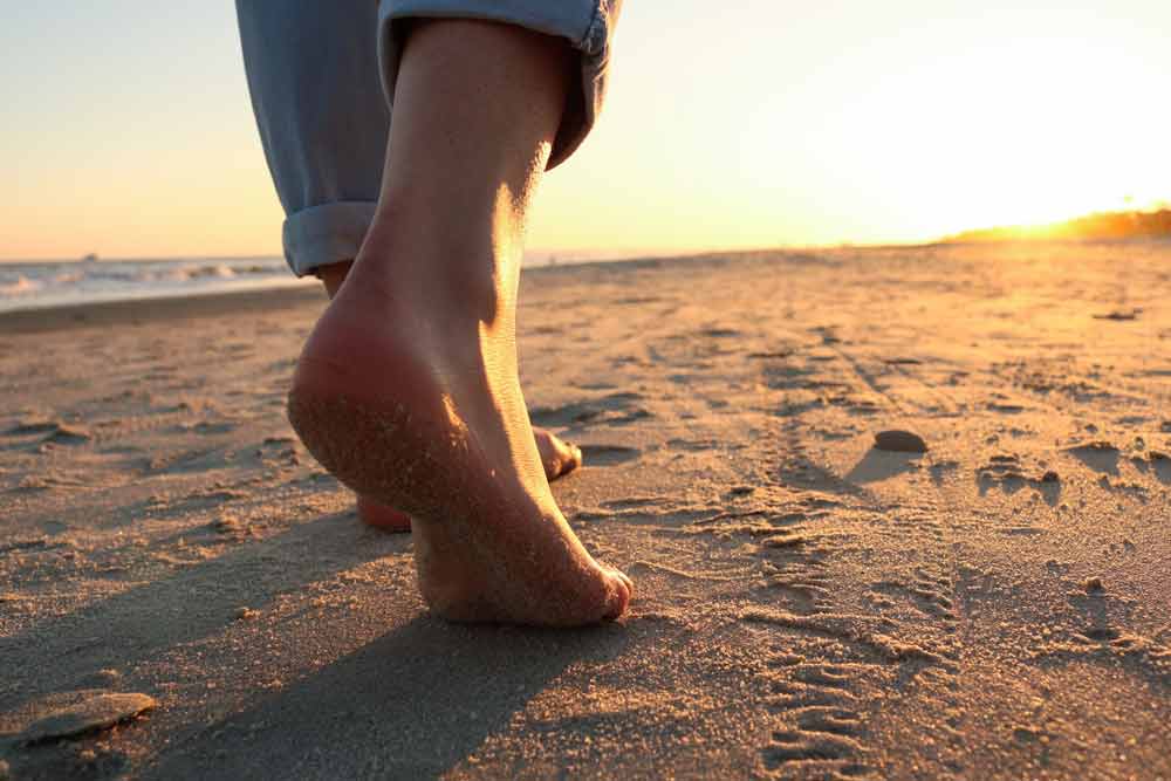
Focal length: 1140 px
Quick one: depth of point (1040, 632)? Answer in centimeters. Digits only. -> 61.8
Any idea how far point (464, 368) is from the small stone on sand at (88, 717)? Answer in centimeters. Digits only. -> 26.1
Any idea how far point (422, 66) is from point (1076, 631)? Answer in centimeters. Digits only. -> 46.5
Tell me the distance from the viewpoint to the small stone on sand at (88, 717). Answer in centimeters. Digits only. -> 57.8
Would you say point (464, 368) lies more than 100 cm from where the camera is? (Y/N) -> N
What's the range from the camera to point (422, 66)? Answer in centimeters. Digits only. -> 60.5
